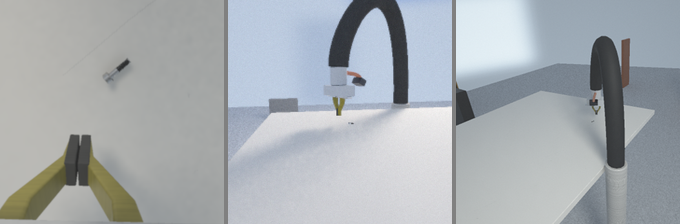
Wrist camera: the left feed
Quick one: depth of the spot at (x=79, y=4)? 12.0 cm.
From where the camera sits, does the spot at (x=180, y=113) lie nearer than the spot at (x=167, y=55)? No.
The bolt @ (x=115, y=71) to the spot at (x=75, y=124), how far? 5.1 cm.
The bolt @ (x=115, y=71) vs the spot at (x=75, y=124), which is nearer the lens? The bolt @ (x=115, y=71).
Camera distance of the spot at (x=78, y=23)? 12.5 cm.
